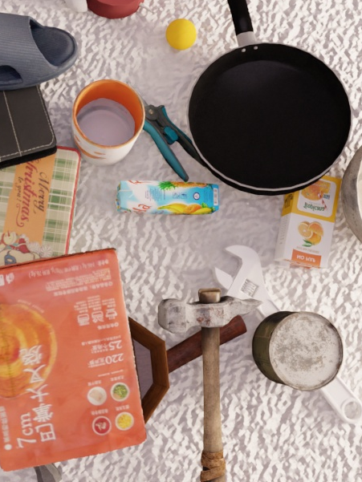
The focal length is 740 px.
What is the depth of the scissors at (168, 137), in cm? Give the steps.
Edge pixels: (156, 106), (204, 167)
Real size parallel to the image plane ≈ 9.9 cm
Size in pixels = √((204 - 156)² + (167 - 106)²) = 78 px
Depth = focal length · real size / size in pixels = 740 · 9.9 / 78 = 93.9 cm
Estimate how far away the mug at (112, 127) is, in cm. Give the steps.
Edge pixels: (107, 78), (107, 165)
Real size parallel to the image plane ≈ 10.3 cm
Size in pixels = 165 - 78 = 87 px
Depth = focal length · real size / size in pixels = 740 · 10.3 / 87 = 87.6 cm
